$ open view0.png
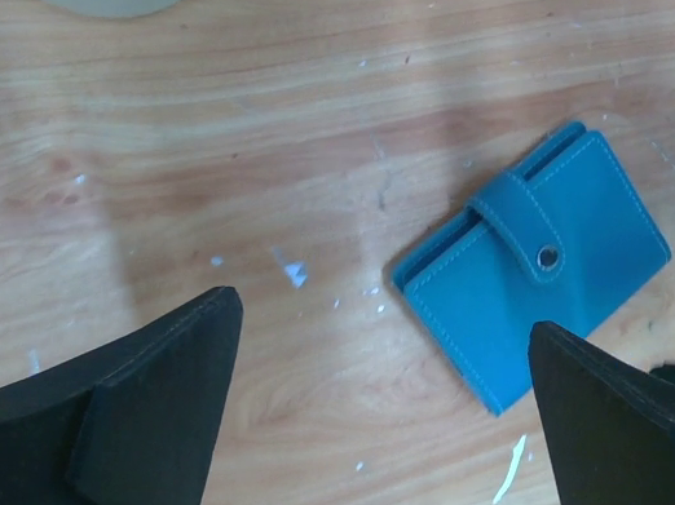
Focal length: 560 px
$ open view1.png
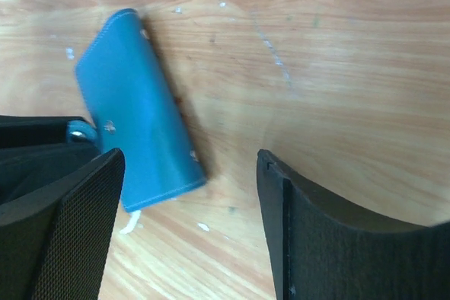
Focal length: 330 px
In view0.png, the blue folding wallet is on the right.
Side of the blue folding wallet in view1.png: left.
